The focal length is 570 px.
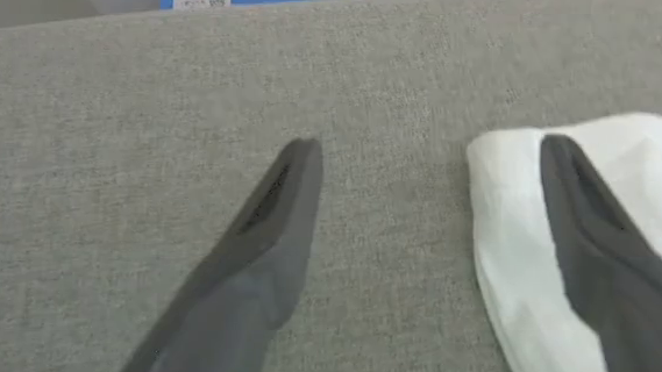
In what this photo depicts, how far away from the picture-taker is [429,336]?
0.151 m

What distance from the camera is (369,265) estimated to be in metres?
0.157

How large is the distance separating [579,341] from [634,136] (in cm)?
6.0

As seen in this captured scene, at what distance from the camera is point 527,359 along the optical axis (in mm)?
145

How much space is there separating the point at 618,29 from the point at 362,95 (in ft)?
0.301

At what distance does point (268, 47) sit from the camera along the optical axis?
0.181 meters

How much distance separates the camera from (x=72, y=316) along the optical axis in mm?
159

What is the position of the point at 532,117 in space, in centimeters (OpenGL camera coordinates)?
(6.1, 2.1, -16.8)

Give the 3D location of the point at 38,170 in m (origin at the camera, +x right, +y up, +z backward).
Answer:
(-0.081, 0.005, -0.171)

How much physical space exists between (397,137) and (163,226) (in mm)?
69

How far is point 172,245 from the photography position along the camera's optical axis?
0.162m

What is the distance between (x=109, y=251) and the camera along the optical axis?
0.163 meters

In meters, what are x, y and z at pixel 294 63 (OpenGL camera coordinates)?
(-0.011, 0.039, -0.179)

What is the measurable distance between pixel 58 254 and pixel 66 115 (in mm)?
40

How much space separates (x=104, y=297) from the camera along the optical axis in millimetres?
160

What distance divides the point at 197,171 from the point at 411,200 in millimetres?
61

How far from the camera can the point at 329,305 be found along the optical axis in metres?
0.155
